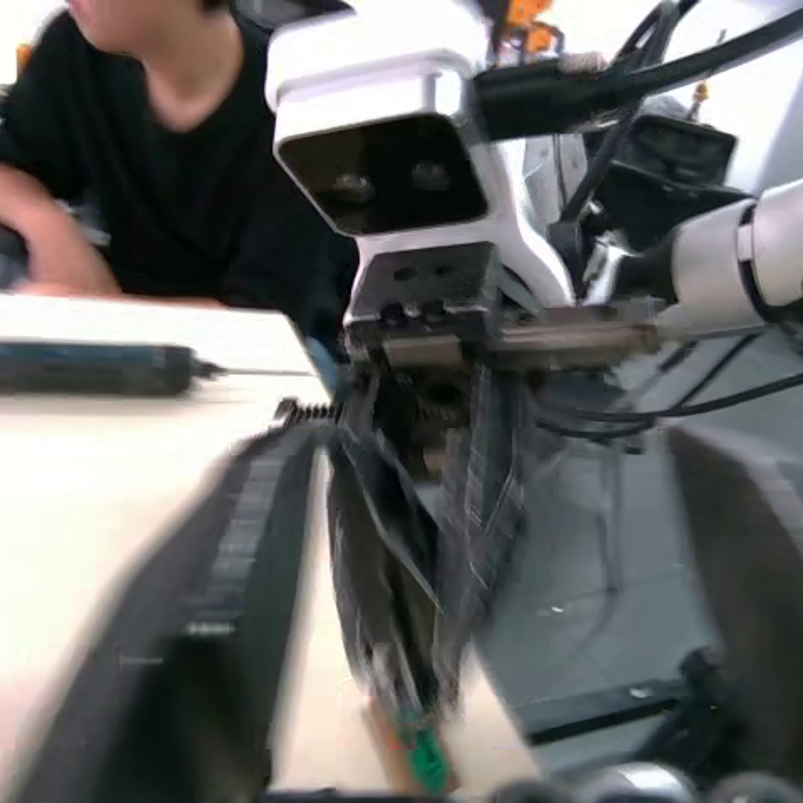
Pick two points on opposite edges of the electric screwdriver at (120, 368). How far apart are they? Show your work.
True size ≈ 3.8 cm
Opposite edges: (120, 395), (121, 344)
Apparent size = √((121 − 120)² + (395 − 344)²) = 51 px
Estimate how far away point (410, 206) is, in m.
0.16
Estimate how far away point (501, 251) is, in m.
0.17
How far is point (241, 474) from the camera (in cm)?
7.7
